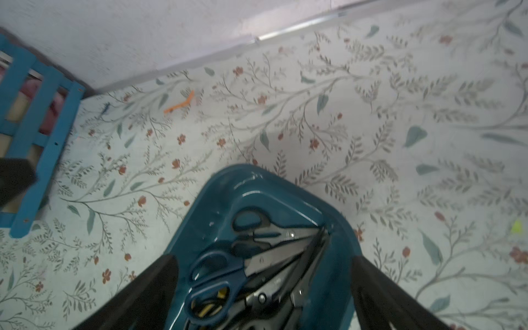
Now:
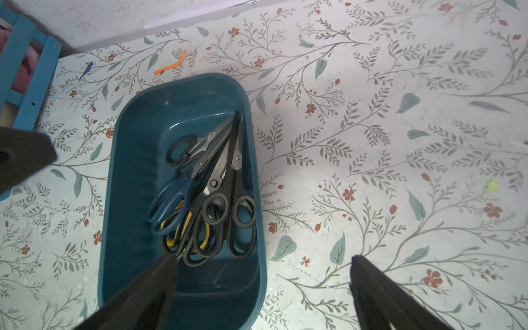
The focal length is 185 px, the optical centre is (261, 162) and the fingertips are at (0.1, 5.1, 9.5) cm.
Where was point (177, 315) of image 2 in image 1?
out of view
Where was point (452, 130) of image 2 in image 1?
[465, 164]
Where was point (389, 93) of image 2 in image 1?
[394, 126]
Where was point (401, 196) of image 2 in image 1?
[414, 238]
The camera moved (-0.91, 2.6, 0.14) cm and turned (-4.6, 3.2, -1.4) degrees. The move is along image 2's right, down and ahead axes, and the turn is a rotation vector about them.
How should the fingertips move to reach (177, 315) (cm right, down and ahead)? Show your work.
In image 1: out of view, so can't triangulate
Depth by eye ≈ 19.9 cm
Right of the camera ≈ -9.0 cm
Down from the camera ≈ 15.4 cm
Offset = (right, down, depth) − fingertips = (-9.0, 15.4, 19.9) − (0.1, 5.1, 9.5) = (-9.1, 10.3, 10.4) cm
Between the fingers? no
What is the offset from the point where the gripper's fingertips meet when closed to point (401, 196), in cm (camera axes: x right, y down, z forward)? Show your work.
In image 1: (414, 238)
Lens distortion: small, but non-square pixels can throw off triangulation
Depth by eye ≈ 20.9 cm
Right of the camera ≈ 15.9 cm
Down from the camera ≈ 3.6 cm
Offset = (right, down, depth) − fingertips = (15.9, 3.6, 20.9) − (0.1, 5.1, 9.5) = (15.8, -1.5, 11.4) cm
Between the fingers? no
